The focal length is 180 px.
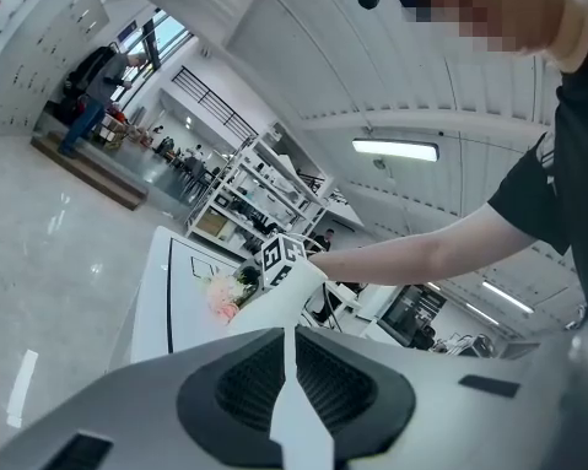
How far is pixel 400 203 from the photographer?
10.784 feet

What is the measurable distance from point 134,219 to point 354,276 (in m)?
2.543

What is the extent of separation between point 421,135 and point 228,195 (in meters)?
2.825

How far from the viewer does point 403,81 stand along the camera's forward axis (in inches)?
54.69

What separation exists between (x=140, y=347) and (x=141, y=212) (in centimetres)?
269.8

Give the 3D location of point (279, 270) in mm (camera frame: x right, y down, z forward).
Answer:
(-25, 61, 313)

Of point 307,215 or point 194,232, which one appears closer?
point 194,232

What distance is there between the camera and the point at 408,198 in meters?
3.179

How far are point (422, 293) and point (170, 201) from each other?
619.1 cm

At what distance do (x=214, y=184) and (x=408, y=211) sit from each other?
3601 millimetres

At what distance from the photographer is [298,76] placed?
7.281 feet

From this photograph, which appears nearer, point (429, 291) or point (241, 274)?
point (241, 274)

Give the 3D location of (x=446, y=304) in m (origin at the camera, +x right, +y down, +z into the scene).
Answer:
(4.123, 1.898, 4.043)

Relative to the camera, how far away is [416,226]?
3706 millimetres

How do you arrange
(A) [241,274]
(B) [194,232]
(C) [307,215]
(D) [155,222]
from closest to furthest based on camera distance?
(A) [241,274] → (D) [155,222] → (B) [194,232] → (C) [307,215]

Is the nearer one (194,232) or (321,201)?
(194,232)

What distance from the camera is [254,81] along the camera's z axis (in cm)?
251.4

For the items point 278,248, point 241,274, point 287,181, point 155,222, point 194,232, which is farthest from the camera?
point 287,181

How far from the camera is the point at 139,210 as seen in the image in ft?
6.761

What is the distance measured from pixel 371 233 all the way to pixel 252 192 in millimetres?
3263

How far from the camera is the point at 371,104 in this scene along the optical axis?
196.7 centimetres

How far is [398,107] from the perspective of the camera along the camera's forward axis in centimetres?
172.6

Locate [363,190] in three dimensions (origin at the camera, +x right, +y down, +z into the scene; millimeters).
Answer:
(1577, -993, 3972)
